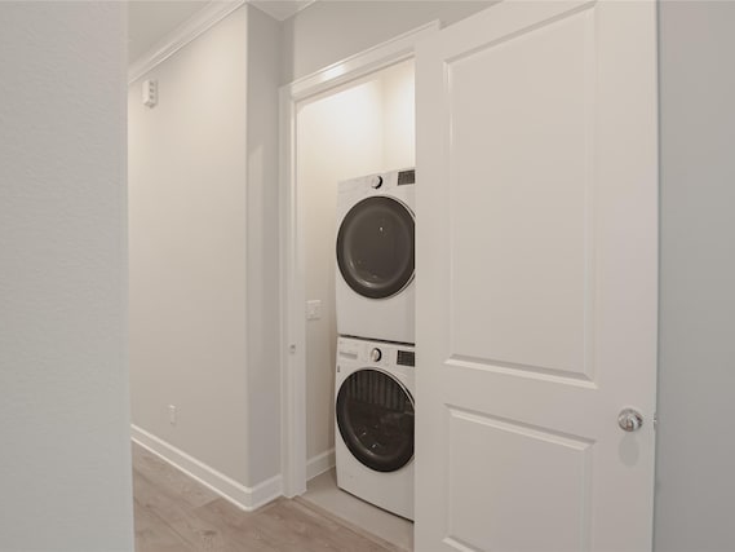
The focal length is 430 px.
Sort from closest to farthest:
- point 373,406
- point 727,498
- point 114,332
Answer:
point 114,332, point 727,498, point 373,406

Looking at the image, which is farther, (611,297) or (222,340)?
(222,340)

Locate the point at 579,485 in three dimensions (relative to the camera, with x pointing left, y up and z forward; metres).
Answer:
(-0.66, -0.66, 1.36)

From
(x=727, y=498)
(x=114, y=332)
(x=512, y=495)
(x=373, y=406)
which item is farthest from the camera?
(x=373, y=406)

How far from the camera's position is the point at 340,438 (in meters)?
2.50

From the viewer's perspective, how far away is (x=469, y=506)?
1.60 metres

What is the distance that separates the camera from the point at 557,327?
1.38 metres

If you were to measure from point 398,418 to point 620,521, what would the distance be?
1.11m

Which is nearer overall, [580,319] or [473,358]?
[580,319]

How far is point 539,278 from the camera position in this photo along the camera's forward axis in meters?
1.41

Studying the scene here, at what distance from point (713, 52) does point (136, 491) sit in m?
3.17

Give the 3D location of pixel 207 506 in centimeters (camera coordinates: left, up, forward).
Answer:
(87, -125, 229)

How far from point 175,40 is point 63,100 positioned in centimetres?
269

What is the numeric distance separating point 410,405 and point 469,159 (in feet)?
4.08

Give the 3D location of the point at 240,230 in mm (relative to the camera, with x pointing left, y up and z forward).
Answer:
(679, 242, 2258)

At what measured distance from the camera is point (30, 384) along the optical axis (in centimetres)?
37

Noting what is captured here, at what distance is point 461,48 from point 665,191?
2.76 feet

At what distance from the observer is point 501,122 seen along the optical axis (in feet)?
4.84

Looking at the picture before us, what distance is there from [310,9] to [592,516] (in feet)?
8.18

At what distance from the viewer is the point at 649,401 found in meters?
1.23

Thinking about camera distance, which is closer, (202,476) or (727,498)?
(727,498)

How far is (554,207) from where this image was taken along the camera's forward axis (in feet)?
4.51

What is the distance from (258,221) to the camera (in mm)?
2288
